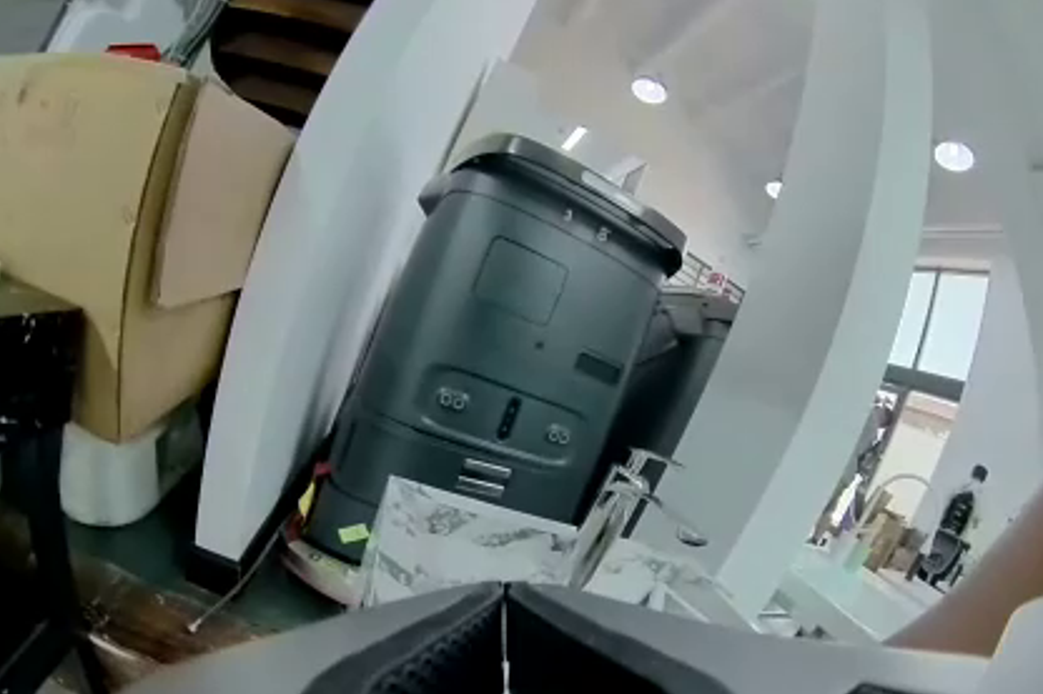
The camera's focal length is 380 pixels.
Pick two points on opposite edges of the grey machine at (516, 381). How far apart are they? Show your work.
Actual size ~ 53.8 cm
Edge pixels: (372, 330), (616, 417)
Size in the image = sqrt((616 - 372)**2 + (417 - 330)**2) = 259 px
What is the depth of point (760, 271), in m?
0.66
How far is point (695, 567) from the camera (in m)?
0.47
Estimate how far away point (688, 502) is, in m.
0.67
